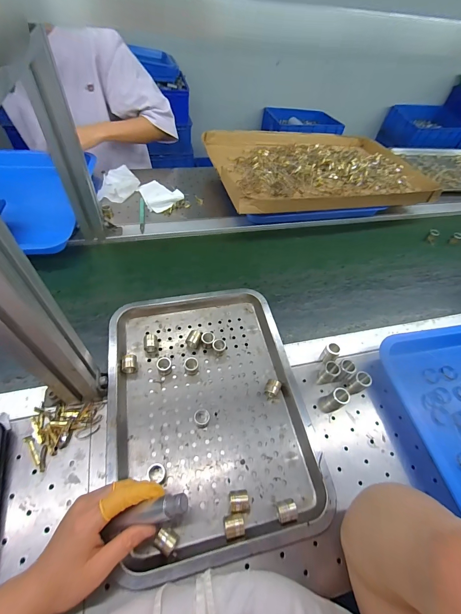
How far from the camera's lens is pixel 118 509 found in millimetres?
257

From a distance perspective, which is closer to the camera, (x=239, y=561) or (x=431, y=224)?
(x=239, y=561)

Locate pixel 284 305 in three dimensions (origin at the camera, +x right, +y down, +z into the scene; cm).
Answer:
(9.9, -0.4, 51.0)

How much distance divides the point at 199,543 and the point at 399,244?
0.676 meters

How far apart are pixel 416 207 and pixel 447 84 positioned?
2084 mm

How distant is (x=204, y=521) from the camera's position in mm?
314

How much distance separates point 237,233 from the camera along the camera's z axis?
2.059ft

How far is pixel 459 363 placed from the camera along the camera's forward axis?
1.503ft

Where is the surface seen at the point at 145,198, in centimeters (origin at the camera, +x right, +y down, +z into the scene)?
(-19.9, -25.4, 65.7)

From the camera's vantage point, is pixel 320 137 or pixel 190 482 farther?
pixel 320 137

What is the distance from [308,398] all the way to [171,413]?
0.196 meters

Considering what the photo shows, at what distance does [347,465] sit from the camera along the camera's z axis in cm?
36.2

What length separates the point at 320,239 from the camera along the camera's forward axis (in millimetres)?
636

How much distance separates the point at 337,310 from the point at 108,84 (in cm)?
75.1

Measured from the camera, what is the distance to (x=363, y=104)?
189.1cm

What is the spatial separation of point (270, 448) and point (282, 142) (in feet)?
2.554

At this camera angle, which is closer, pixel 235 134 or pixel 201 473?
pixel 201 473

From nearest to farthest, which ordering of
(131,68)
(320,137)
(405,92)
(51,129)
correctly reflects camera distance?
(51,129)
(131,68)
(320,137)
(405,92)

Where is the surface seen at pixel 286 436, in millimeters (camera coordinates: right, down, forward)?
(74, 171, 372)

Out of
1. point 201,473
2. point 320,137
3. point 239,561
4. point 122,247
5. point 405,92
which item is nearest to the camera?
point 239,561

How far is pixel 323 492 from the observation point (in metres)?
0.328

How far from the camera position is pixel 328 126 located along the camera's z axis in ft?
5.962

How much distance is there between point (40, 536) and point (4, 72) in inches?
17.13
